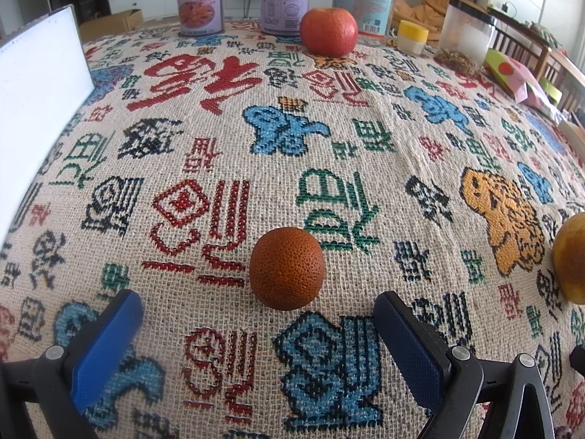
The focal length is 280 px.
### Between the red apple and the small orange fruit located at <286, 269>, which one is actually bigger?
the red apple

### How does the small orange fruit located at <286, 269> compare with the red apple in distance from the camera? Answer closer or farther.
closer

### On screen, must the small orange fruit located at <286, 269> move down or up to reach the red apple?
up

